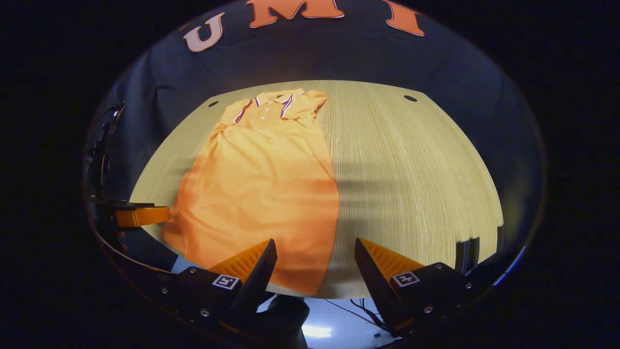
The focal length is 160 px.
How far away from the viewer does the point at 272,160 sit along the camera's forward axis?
0.834ft

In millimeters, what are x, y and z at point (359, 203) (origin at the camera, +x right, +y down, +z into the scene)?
(65, 38, 199)

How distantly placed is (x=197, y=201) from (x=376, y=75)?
2.474ft

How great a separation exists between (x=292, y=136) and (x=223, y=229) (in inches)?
8.61

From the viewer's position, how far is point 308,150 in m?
0.261

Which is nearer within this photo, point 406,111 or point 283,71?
point 406,111

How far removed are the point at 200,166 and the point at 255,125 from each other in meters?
0.165

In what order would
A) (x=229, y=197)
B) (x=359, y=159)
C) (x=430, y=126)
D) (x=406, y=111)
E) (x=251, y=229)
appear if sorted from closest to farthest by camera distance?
(x=251, y=229)
(x=229, y=197)
(x=359, y=159)
(x=430, y=126)
(x=406, y=111)

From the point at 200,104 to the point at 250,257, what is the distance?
37.10 inches

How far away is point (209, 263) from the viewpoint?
0.500 feet

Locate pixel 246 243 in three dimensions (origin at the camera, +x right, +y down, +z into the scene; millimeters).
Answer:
(-84, 95, 174)

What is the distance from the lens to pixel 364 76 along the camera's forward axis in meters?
0.488

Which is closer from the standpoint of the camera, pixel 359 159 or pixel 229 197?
pixel 229 197

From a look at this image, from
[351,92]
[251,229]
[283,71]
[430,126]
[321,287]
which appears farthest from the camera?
[283,71]

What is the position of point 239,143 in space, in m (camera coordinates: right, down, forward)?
(-0.149, -0.084, 0.289)

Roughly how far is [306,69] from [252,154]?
20.62 inches

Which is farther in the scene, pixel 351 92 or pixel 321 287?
pixel 351 92

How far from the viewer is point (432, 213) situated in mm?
172

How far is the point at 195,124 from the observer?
0.409 meters

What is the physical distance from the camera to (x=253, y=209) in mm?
203

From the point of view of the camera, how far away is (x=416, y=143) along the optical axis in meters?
0.258

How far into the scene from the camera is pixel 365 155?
249 millimetres

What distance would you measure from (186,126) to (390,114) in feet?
2.294
